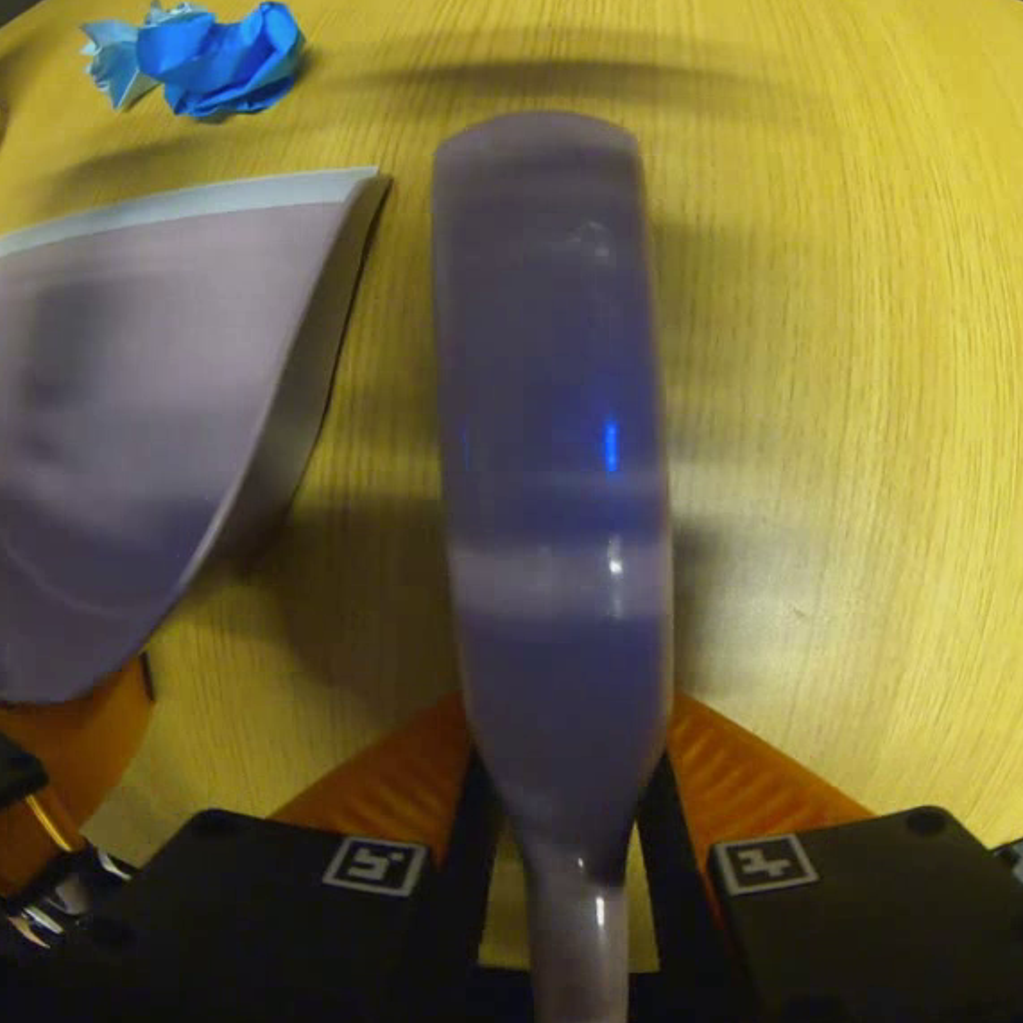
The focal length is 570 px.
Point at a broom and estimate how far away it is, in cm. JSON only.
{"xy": [552, 457], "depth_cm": 8.4}
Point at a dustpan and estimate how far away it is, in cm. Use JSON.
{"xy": [95, 420], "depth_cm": 14.2}
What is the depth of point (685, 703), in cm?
11.7
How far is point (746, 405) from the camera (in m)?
0.13
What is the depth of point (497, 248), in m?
0.08
